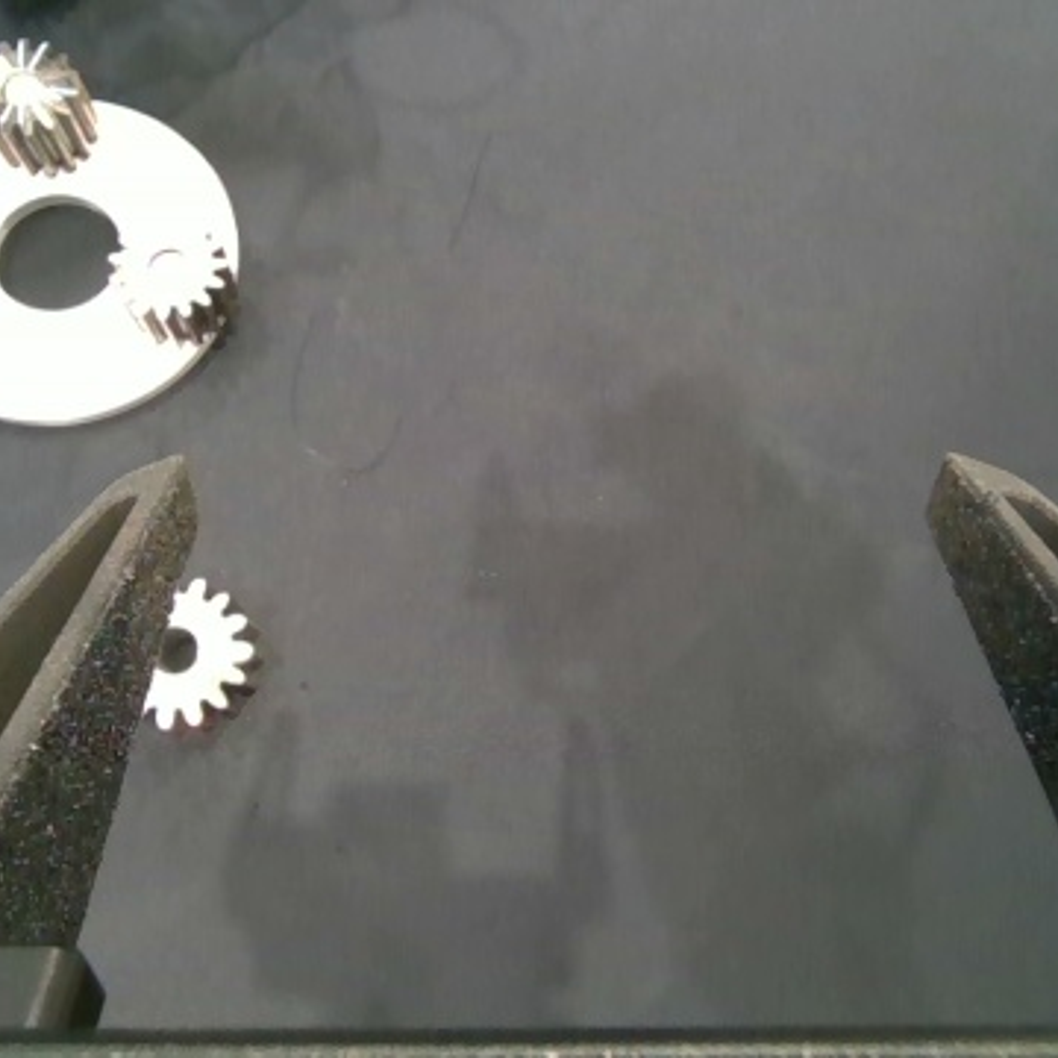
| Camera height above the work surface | 13.9 inches |
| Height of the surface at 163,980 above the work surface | 0.0 inches |
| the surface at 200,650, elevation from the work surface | 0.9 inches |
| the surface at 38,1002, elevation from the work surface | 11.2 inches |
